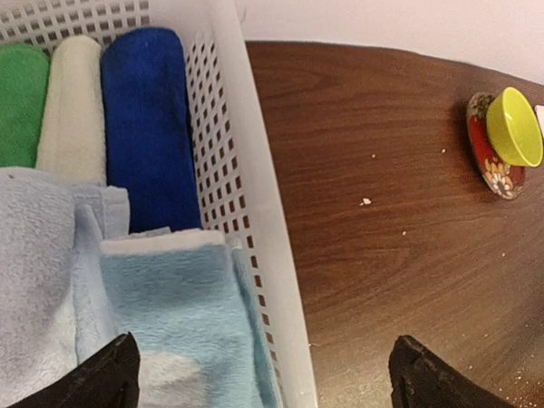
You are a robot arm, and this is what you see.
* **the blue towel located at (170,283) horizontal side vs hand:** left
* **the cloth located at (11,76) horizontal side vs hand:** left
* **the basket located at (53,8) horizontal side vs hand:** left
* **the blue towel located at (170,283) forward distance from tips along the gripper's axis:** 26 mm
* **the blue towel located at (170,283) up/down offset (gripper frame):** 10 mm up
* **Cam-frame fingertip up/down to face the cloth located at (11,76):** up
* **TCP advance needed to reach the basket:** 123 mm
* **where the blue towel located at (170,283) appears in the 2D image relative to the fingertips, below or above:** above
